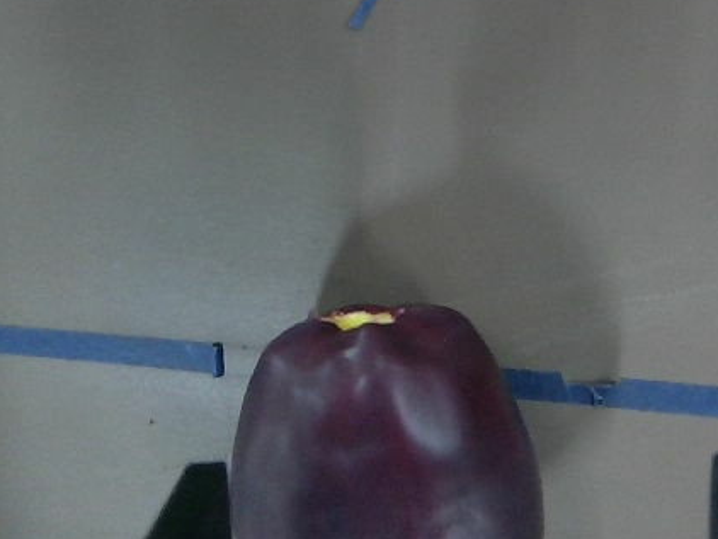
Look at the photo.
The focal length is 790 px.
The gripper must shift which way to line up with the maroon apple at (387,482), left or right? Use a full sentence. The lateral correction needed for the maroon apple at (387,482) is to the left.
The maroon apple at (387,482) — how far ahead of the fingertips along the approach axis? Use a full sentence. The axial distance from the jaws to the maroon apple at (387,482) is 1.1 cm.
